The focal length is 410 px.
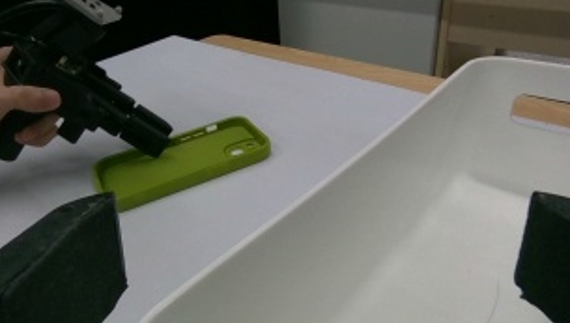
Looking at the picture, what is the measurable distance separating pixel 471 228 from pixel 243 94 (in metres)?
0.31

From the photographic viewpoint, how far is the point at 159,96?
1.691 feet

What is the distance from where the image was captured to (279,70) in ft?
1.81

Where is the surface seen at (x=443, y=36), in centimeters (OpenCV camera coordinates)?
(55.6, -43.8, 144.2)

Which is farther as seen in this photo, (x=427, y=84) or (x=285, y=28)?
(x=285, y=28)

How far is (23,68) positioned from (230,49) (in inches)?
15.95

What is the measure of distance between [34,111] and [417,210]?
30.0 cm

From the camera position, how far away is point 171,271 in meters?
0.26

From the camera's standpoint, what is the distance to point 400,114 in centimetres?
41.3

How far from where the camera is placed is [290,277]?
0.562ft

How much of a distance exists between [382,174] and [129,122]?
23.9 cm

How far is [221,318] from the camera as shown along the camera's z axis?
14.4 centimetres

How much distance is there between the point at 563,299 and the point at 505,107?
225mm

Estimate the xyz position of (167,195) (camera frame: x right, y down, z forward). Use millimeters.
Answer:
(-96, 28, 330)

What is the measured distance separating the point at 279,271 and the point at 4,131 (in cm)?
29.9

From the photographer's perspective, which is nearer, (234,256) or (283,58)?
(234,256)

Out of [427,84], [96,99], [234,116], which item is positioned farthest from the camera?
[427,84]

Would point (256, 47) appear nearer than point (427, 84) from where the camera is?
No

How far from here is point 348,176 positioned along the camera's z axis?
18.2 cm

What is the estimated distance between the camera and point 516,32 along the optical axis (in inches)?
52.04

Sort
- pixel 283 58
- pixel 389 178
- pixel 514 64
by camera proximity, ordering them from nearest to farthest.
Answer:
pixel 389 178, pixel 514 64, pixel 283 58

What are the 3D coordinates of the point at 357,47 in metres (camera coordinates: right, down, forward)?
(0.291, -0.455, 1.648)

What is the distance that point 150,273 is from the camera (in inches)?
10.23
